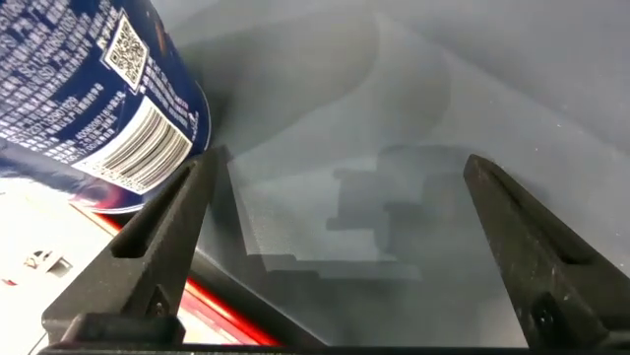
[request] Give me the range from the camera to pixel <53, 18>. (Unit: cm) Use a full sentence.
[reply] Pixel <53, 18> has a depth from the camera of 6.2 cm.
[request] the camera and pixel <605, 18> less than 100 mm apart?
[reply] No
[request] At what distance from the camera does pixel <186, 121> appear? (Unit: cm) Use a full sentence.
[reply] Along the camera's viewing axis, pixel <186, 121> is 11.4 cm out.
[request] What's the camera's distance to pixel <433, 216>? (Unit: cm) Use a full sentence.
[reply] Measured from the camera, pixel <433, 216> is 12.8 cm away.
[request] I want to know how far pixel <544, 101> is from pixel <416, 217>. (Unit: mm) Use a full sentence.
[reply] The distance from pixel <544, 101> to pixel <416, 217> is 86 mm.
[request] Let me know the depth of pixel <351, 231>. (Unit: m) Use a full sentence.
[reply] Seen from the camera, pixel <351, 231> lies at a depth of 0.127 m.
